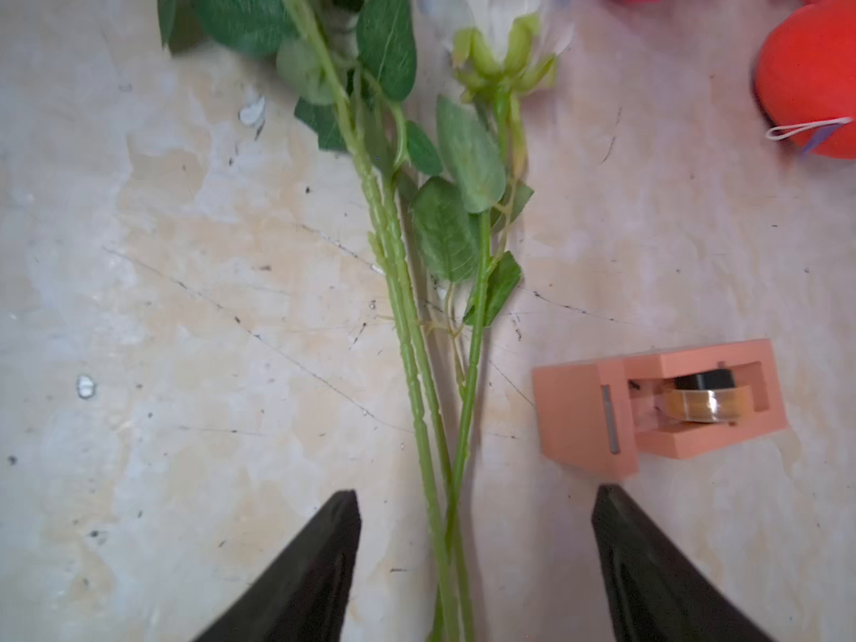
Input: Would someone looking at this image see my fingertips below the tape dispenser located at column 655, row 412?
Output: Yes.
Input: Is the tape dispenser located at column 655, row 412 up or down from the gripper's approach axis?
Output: It's down.
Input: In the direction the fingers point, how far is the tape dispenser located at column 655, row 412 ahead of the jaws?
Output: 78 millimetres from the fingertips.
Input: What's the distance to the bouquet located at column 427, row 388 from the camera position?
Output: 178 millimetres or so.
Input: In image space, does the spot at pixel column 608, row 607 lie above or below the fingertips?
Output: The spot at pixel column 608, row 607 appears below the fingertips in the picture.
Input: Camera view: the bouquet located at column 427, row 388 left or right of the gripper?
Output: Should be left.
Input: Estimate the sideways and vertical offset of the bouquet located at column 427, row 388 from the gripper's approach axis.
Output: Move the gripper 23 millimetres to the left and 22 millimetres down.
